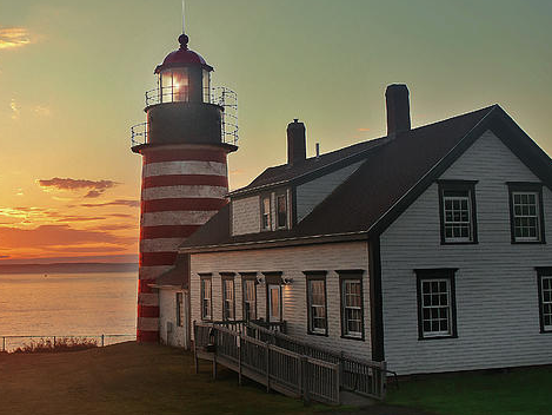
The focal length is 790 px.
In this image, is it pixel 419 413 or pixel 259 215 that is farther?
pixel 259 215

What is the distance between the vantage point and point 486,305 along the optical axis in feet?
84.4

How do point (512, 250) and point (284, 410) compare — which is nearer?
point (284, 410)

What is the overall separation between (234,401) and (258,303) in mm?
8473

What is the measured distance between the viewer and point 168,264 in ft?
131

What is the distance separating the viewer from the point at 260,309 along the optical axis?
3006 centimetres

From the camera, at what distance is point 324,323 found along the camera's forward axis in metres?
26.1

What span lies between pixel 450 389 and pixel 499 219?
6545 millimetres

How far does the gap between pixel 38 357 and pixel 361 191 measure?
18.0 metres

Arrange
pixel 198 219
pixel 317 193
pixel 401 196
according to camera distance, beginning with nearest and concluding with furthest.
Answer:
pixel 401 196, pixel 317 193, pixel 198 219

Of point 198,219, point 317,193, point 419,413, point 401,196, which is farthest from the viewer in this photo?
point 198,219

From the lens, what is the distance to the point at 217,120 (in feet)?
129

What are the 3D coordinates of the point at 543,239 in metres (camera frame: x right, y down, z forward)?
(8.74, 1.04, 27.29)

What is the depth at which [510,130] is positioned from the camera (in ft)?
87.8

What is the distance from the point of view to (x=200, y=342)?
28.0 metres

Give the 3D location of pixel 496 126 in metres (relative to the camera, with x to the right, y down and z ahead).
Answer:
(7.14, -2.66, 26.71)

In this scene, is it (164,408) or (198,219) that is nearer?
(164,408)

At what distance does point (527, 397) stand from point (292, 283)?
9.02 metres

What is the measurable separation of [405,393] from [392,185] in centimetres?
681

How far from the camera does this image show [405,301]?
2412cm

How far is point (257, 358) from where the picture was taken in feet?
79.9

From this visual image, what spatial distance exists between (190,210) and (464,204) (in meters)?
16.6

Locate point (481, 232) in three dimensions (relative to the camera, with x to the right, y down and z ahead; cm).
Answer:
(649, 78, 2608)
